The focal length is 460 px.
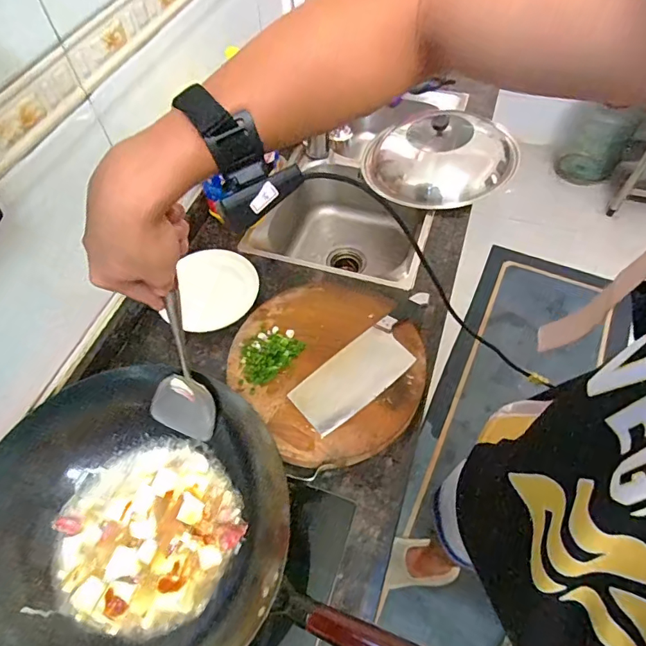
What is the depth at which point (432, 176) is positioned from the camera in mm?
1098

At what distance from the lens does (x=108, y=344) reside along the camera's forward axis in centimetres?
83.4

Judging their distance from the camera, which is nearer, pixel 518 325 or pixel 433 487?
pixel 433 487

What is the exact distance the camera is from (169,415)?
0.776 meters

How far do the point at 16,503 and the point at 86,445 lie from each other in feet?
0.334

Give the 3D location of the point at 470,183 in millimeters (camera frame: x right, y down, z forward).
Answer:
(355, -336, 1098)

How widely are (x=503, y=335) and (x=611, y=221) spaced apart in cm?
76.9

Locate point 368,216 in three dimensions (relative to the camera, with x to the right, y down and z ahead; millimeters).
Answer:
(128, -303, 1291)

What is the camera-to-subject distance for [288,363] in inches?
31.34

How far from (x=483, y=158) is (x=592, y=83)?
95.7 centimetres

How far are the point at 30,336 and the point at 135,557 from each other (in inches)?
16.03

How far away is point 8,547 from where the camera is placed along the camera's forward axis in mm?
561

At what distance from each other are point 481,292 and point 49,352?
5.668 ft

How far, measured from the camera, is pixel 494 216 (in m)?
2.153

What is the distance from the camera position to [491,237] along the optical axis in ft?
6.952

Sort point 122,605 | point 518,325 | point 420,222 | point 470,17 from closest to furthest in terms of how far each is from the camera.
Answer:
1. point 470,17
2. point 122,605
3. point 420,222
4. point 518,325

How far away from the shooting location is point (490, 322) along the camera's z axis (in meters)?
2.019

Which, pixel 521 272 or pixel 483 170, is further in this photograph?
pixel 521 272

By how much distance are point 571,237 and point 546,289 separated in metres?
0.293

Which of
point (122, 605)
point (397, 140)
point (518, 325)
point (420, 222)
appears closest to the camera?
point (122, 605)

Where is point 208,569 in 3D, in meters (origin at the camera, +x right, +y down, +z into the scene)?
(-0.145, 0.312, 0.576)

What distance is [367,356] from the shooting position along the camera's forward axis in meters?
0.801
